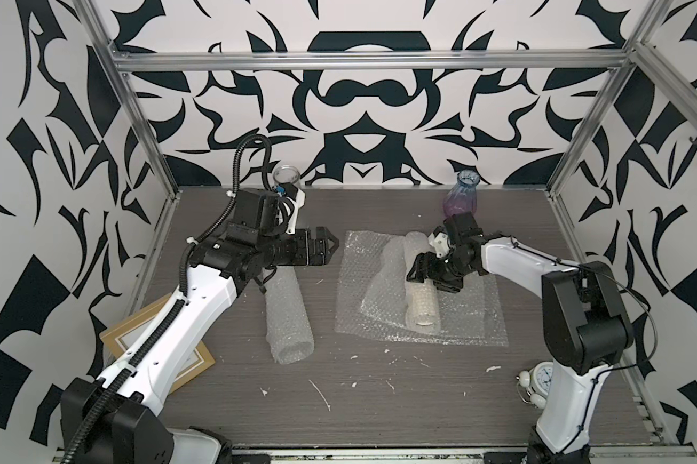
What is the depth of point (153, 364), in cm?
43.6
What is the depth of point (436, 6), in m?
0.858
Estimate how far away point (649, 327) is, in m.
0.906
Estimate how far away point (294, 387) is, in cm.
86.4
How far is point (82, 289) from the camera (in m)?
0.864
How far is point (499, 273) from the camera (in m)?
0.700
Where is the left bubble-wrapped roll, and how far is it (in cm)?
(287, 320), 86.2 cm
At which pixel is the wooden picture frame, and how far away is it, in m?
(199, 361), 0.864 m
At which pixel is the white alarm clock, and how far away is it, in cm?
(528, 381), 83.0 cm
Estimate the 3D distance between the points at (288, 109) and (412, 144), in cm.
36.0
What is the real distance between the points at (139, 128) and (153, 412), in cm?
86.8
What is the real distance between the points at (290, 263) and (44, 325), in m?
0.484
